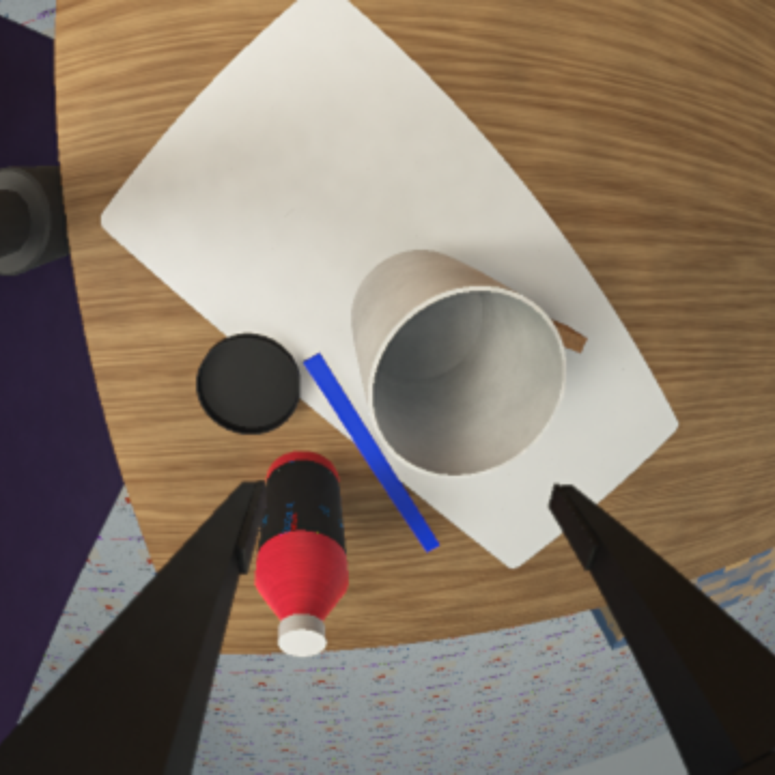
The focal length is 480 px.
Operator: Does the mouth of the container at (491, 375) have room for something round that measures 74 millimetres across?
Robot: Yes.
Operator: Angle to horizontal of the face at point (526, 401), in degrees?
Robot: 90
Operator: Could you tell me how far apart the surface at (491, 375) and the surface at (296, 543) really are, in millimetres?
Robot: 186
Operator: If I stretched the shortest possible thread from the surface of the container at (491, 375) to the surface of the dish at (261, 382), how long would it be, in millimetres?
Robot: 50
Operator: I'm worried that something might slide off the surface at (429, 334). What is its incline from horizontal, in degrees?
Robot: 0
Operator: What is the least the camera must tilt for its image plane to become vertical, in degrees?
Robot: 64
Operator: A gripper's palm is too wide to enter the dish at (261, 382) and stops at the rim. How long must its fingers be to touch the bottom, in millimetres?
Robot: 11
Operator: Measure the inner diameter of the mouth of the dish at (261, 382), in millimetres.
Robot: 83
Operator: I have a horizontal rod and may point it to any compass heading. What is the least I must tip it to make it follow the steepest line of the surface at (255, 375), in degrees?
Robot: 0
